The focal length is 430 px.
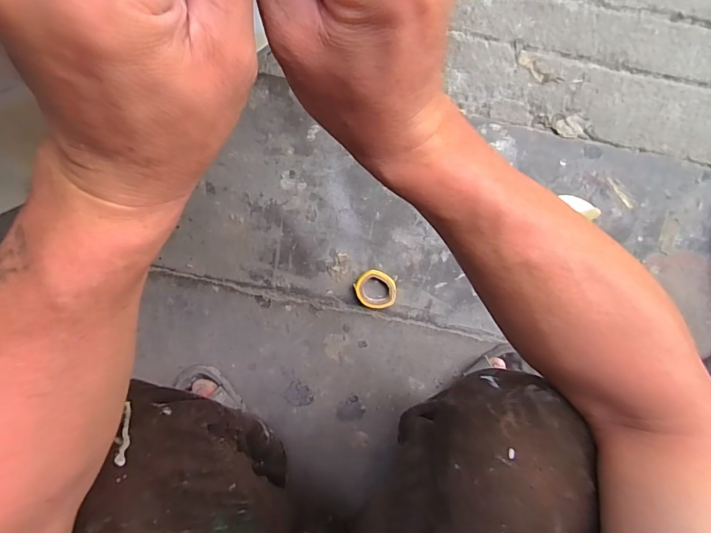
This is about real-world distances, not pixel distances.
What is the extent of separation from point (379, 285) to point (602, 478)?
15.20 inches

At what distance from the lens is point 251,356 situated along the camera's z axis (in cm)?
62.9

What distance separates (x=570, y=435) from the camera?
0.853 ft

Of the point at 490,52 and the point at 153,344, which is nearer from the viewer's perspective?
the point at 490,52

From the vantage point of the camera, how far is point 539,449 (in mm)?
251

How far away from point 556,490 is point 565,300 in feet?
0.36

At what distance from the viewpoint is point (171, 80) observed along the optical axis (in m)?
0.13

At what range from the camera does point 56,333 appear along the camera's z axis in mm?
177

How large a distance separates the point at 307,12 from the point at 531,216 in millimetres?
137

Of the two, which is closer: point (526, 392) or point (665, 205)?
point (526, 392)

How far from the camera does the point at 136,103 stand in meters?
0.13

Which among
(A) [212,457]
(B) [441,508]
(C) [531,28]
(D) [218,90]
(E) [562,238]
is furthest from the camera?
(C) [531,28]

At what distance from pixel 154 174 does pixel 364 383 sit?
0.53 metres

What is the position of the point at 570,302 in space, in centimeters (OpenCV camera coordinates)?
(11.1, 1.9, 22.1)

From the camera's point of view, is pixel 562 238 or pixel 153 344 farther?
pixel 153 344

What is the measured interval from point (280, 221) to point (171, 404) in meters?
0.32

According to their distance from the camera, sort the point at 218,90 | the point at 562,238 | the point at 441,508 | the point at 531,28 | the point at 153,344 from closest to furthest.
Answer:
the point at 218,90
the point at 562,238
the point at 441,508
the point at 531,28
the point at 153,344

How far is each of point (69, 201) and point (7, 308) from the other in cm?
5.2

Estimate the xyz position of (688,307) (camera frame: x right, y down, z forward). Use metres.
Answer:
(0.469, 0.058, 0.600)

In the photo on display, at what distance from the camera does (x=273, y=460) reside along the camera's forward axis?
1.897 ft

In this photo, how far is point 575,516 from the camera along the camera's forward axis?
239mm

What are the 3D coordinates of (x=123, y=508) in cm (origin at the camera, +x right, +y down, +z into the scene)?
(-15.2, 15.8, 27.8)

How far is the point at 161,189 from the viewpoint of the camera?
169mm
